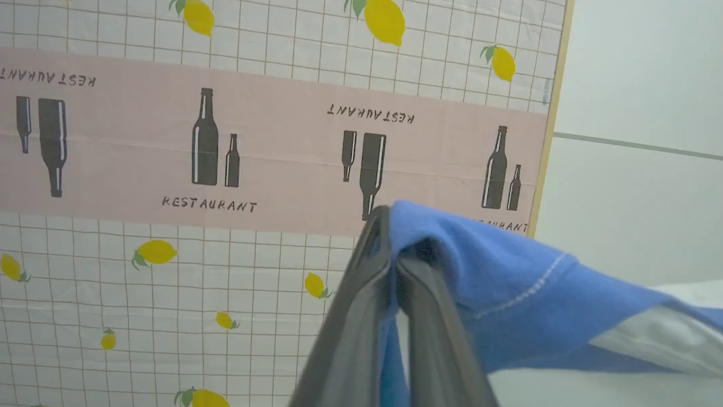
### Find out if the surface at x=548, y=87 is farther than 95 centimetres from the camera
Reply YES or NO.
NO

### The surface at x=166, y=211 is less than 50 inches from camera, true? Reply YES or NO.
YES

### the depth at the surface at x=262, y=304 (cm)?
71.5 centimetres

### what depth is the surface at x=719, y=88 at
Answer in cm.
88.5 centimetres

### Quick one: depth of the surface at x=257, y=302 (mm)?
713 millimetres

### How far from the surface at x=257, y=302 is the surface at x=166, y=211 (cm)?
25.5 centimetres

